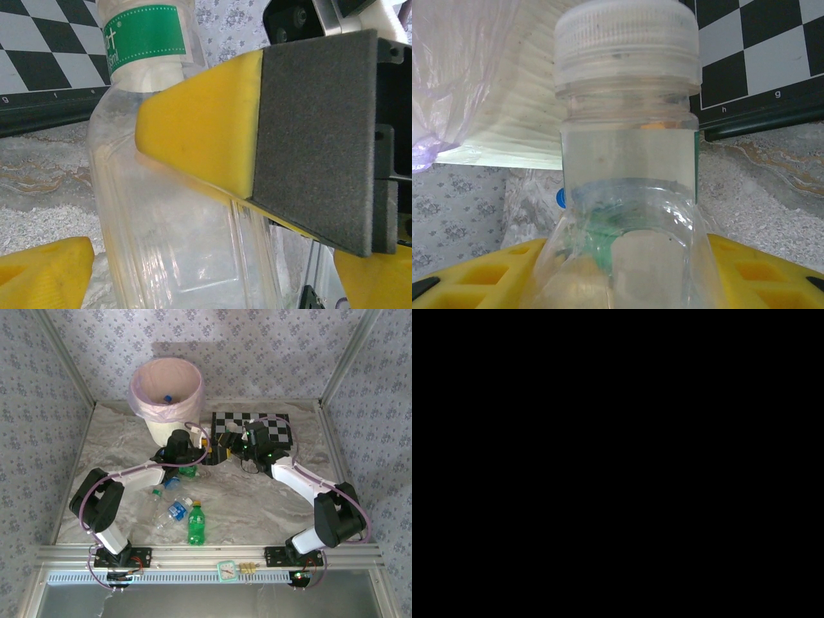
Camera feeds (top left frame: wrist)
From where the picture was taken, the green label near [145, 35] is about 9.3 cm away.
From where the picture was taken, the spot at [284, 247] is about 49.2 cm away.
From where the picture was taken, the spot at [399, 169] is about 7.4 cm away.
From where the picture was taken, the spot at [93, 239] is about 23.5 cm away.
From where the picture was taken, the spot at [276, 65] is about 5.8 cm away.
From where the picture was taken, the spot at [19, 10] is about 23.4 cm away.
